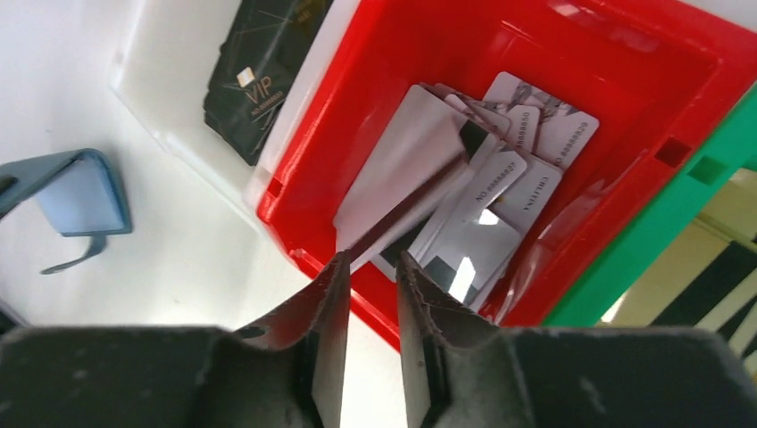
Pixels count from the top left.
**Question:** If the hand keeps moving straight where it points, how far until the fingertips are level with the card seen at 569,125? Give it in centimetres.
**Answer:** About 6.5 centimetres.

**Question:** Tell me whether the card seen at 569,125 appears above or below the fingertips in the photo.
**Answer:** Above.

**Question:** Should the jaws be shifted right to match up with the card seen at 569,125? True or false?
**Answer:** True.

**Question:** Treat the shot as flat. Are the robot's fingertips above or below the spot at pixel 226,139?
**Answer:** Below.

